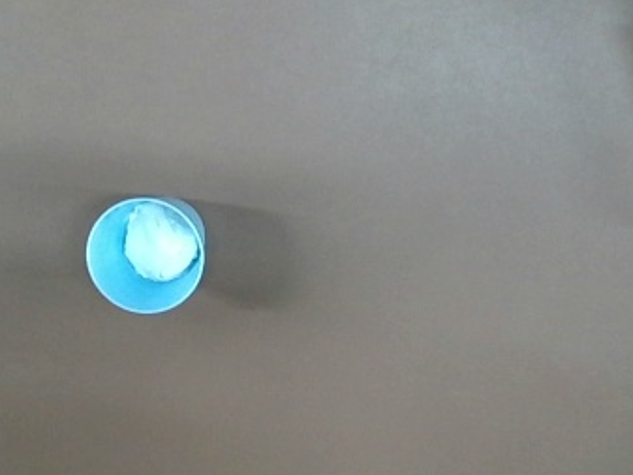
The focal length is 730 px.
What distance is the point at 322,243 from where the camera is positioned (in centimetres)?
56.1

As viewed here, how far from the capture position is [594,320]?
0.57 m

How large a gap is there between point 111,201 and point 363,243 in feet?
0.65

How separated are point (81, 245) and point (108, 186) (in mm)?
51

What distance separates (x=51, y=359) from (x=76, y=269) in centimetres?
7.9

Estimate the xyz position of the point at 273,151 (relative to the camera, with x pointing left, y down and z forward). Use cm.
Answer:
(3.3, -6.5, 54.9)

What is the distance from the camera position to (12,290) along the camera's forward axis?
0.57m

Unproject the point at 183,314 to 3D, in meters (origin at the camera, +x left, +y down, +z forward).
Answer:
(0.106, 0.061, 0.575)

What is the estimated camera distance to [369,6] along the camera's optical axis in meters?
0.53

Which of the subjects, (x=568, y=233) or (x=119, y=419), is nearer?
(x=568, y=233)

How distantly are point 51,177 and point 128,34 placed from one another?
124 mm

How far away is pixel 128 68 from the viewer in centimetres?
53.9

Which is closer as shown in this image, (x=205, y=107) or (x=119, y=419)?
(x=205, y=107)

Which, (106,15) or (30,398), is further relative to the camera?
(30,398)

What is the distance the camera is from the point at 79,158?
55.3 centimetres

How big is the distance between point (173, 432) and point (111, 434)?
0.05 m

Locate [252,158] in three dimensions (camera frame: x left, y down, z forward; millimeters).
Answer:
(48, -60, 550)

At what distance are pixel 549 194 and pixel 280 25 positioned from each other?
237 mm

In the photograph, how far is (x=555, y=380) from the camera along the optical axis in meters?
0.58

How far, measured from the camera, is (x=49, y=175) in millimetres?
556

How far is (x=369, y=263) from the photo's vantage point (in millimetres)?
564
